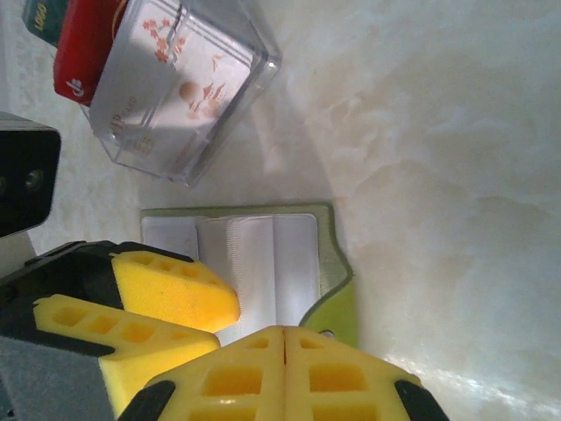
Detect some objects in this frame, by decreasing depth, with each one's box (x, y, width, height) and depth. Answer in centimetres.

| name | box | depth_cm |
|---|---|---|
| dark green box | [22, 0, 45, 46] | 19.6 |
| red box | [53, 0, 75, 105] | 17.2 |
| clear plastic box | [89, 0, 192, 185] | 17.2 |

